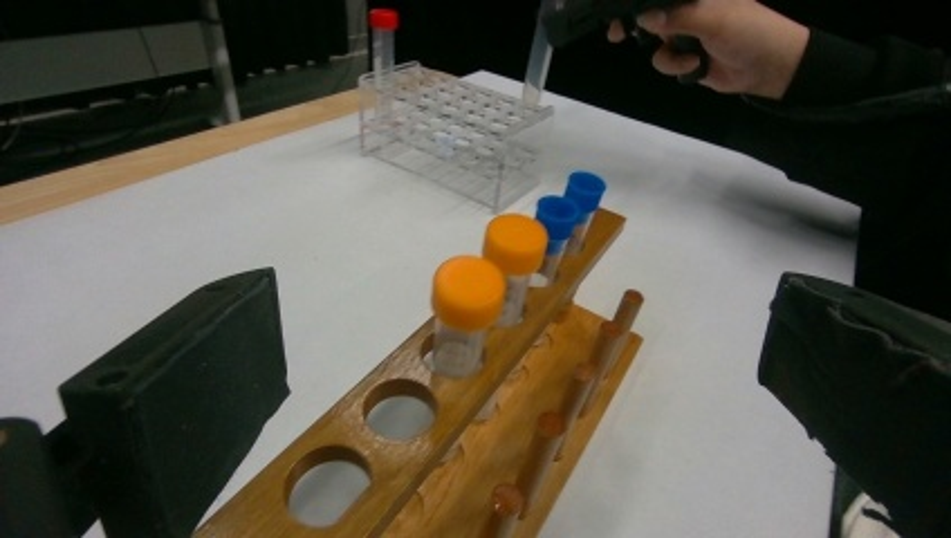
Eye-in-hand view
- Set the gripper width for the chunky orange screw cap at 467,279: how wide is it (cm)? Round it.
- 2 centimetres
